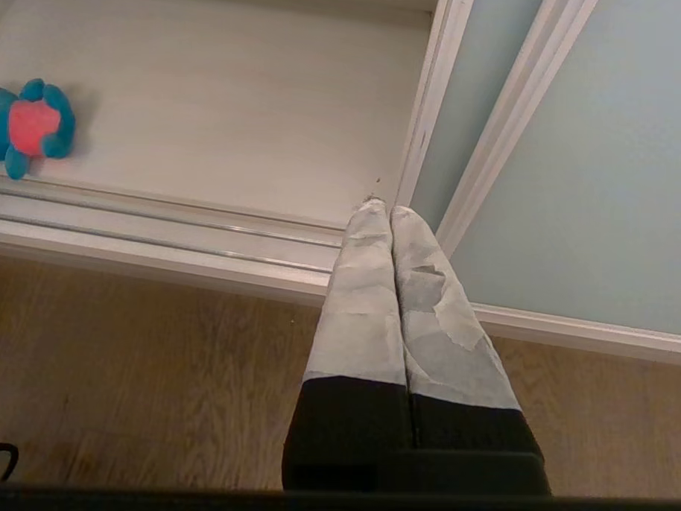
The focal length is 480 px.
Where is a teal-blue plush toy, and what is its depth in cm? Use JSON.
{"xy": [10, 128], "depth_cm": 66.9}
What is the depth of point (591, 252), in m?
0.492
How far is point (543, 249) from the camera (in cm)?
50.2
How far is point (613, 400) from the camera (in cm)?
69.4
